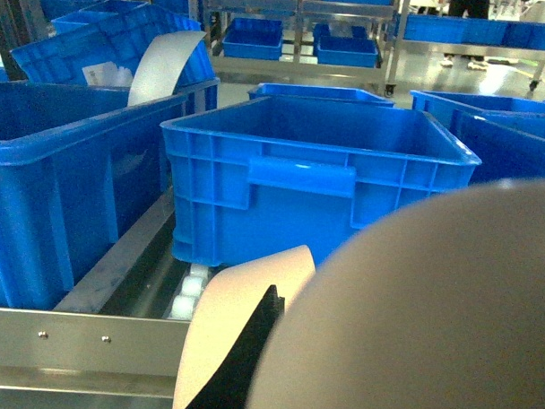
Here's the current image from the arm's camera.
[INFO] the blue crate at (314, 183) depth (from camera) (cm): 33.4
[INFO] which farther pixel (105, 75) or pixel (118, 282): pixel (105, 75)
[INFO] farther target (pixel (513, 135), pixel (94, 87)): pixel (94, 87)
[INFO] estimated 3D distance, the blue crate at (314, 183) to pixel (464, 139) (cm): 49.1
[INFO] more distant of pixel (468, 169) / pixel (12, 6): pixel (12, 6)
